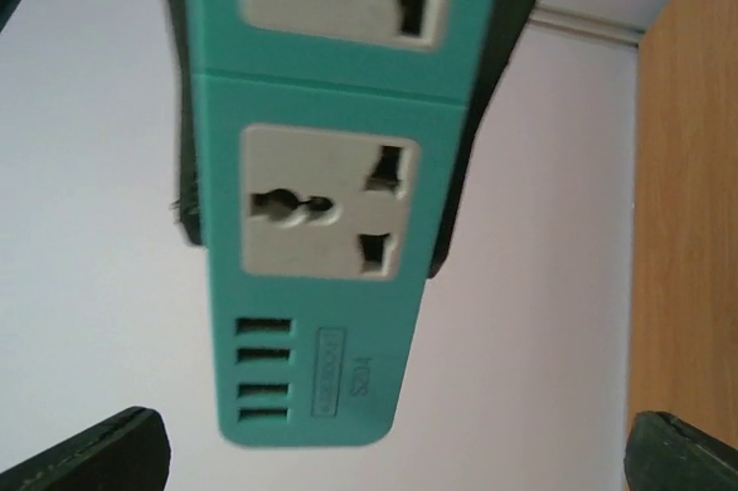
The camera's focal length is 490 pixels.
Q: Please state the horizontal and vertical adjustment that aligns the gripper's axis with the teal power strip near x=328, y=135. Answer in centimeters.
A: left 1.4, up 5.3
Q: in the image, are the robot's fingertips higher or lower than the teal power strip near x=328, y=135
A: lower
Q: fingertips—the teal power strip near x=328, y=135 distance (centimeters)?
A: 6.0
